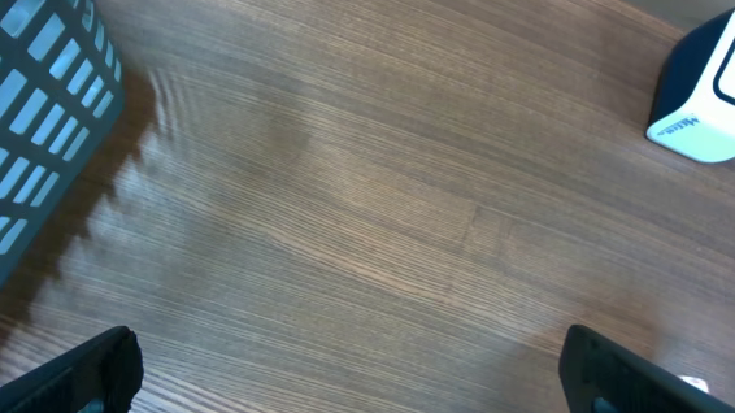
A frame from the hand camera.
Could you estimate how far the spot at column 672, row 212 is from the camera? About 428 mm
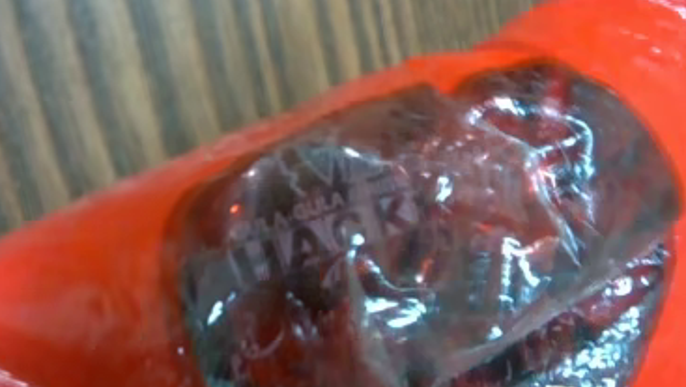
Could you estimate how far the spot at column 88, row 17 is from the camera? About 90 mm
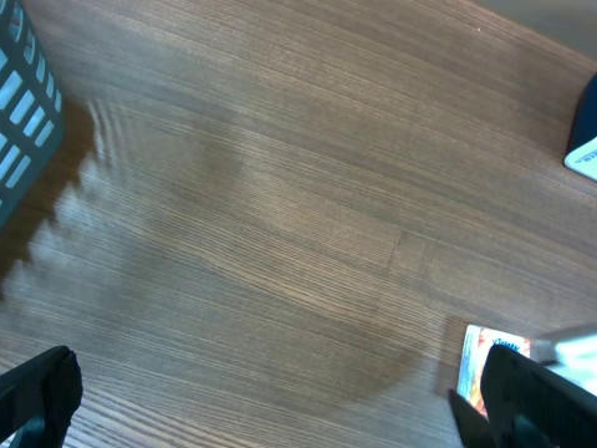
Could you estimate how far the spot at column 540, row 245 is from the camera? About 415 mm
